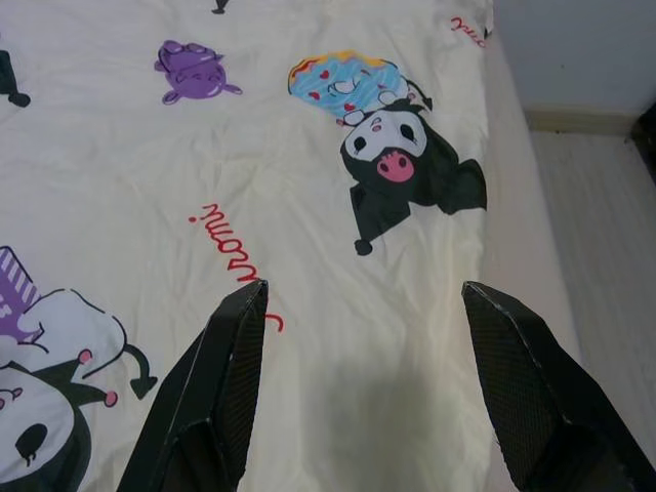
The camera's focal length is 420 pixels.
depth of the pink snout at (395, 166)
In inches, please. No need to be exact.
~18 inches
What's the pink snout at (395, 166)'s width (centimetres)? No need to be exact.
~4 centimetres
